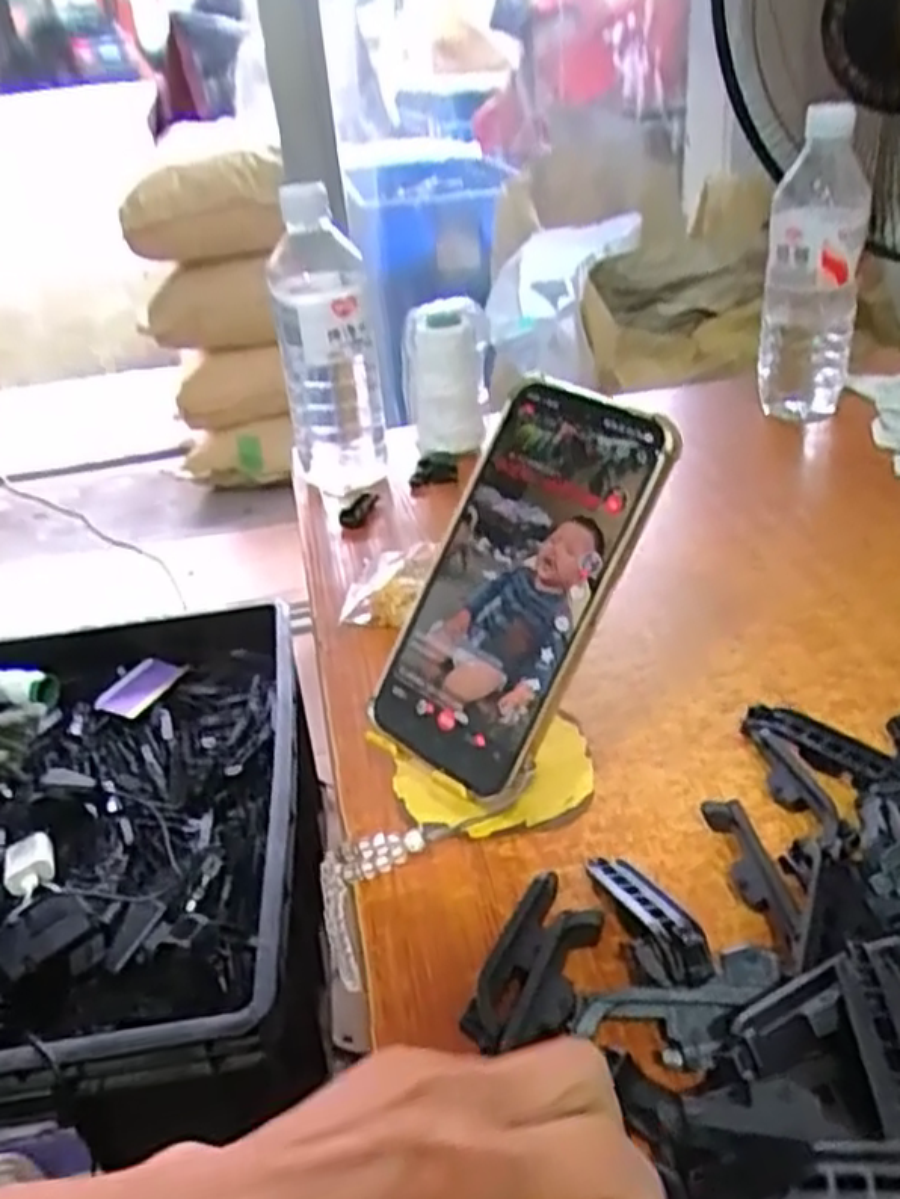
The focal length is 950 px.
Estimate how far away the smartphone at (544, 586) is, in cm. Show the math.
Edge pixels: (610, 399), (433, 769)
Physical size across the line of sight ≈ 17.0 cm
Apparent size = √((610 − 433)² + (769 − 399)²) = 410 px
Depth = focal length × physical size ÷ apparent size = 950 × 17.0 ÷ 410 = 39.4 cm
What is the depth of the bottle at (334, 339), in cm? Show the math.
Edge pixels: (300, 183), (351, 493)
Physical size across the line of sight ≈ 22.9 cm
Apparent size = √((351 − 300)² + (493 − 183)²) = 314 px
Depth = focal length × physical size ÷ apparent size = 950 × 22.9 ÷ 314 = 69.3 cm
